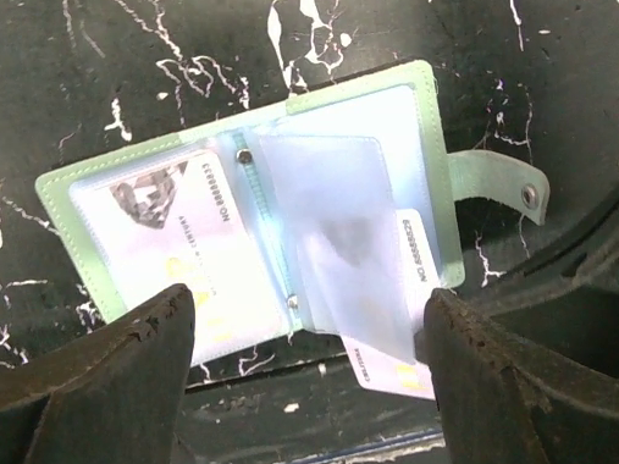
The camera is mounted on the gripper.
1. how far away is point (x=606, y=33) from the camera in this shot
I'd estimate 20.9 cm.
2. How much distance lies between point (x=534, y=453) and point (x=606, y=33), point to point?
Around 19.4 cm.
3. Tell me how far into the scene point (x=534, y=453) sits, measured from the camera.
I'd estimate 7.6 cm.
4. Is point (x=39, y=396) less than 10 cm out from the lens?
yes
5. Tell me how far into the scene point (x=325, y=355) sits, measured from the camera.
Depth: 26.0 cm.
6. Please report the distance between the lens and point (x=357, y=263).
21.3 cm, roughly.
